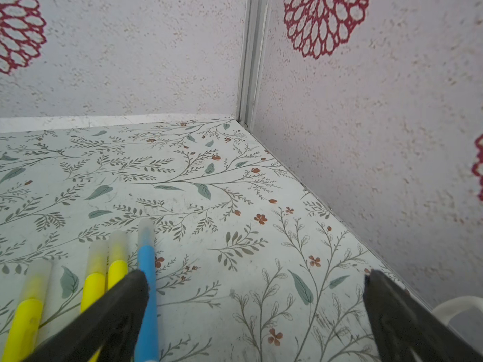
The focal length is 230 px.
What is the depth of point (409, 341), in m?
0.07
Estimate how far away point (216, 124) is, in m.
0.52
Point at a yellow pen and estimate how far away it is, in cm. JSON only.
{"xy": [22, 337], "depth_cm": 15.3}
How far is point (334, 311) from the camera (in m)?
0.21
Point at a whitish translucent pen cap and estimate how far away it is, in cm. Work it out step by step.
Pixel: (35, 285)
Endpoints: (32, 298), (41, 258)
Size in the image = sqrt((41 - 32)^2 + (298 - 258)^2) = 41 px
Actual size ≈ 3.4 cm
Depth = focal length * actual size / size in the image = 230 * 3.4 / 41 = 19.1 cm
